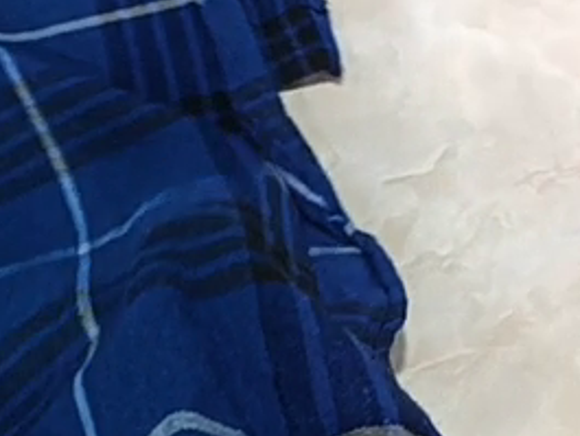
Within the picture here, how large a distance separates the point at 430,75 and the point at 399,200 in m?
0.047

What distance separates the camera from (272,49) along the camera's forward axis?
0.249 meters

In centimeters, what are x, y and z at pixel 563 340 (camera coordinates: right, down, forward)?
(9.3, 3.9, 23.8)

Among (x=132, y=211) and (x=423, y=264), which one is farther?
(x=423, y=264)

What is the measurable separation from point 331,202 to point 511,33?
3.87 inches

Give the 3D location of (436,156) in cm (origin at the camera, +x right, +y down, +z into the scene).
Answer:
(4.9, -2.1, 24.9)

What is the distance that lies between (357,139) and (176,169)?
64mm

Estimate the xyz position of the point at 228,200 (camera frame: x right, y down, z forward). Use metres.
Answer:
(-0.017, -0.005, 0.205)

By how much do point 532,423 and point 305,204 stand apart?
0.103m

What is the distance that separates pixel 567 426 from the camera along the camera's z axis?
23.1 cm

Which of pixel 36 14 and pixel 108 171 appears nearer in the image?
pixel 108 171

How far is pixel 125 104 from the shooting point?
0.760ft

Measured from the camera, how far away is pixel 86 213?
0.712ft

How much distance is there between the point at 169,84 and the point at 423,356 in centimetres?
11.9

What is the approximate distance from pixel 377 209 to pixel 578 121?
3.34 inches

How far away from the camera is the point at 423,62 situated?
0.844 ft

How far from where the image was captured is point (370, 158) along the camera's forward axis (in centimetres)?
24.6

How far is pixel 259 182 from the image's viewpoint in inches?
8.64

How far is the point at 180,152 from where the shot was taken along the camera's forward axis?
0.223 metres

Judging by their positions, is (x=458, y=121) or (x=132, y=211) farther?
(x=458, y=121)

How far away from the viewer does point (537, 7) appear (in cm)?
26.8
